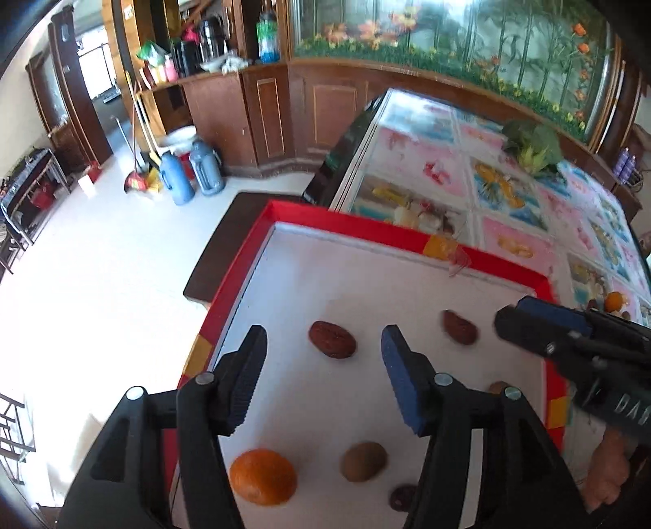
Let me know the depth of the red-rimmed tray at x=407, y=238.
Answer: 0.184 meters
Could you estimate how far point x=302, y=391 is from the camera?
Answer: 0.137 meters
Would you say point x=445, y=92 lies more than 0.47 meters from where the camera is? Answer yes or no.
Answer: yes
Checking: how far is the wooden shelf at x=195, y=77 from my camera right now?
Answer: 0.917 meters
What distance is the bench at x=227, y=248 from the camera at?
Answer: 0.561 meters
Which one is more distant from the lens: the broom at x=136, y=150 or point x=298, y=425?
Answer: the broom at x=136, y=150
camera-to-point x=121, y=294 minus camera-to-point x=343, y=462?
Answer: 0.940 meters
